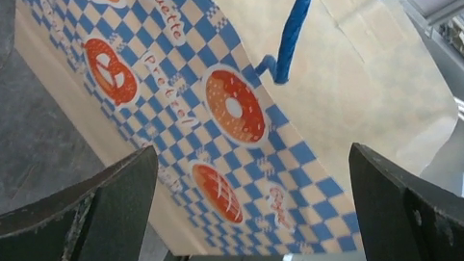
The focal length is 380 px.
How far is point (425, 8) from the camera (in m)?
0.901
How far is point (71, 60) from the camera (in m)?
0.296
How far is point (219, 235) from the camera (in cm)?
30.1
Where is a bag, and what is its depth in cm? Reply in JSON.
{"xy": [125, 39], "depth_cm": 24.0}
